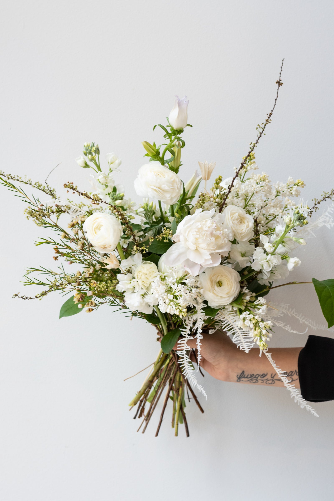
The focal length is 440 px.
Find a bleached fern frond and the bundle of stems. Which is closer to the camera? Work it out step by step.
Bleached fern frond: pixel (187, 363), depth ~ 71.3 cm
Bundle of stems: pixel (156, 391), depth ~ 81.0 cm
Comparison: 71.3 < 81.0
Answer: bleached fern frond
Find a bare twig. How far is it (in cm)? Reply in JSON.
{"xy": [258, 138], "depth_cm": 61.9}
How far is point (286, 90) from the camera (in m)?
0.85
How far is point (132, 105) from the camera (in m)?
0.85
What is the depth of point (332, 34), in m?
0.84
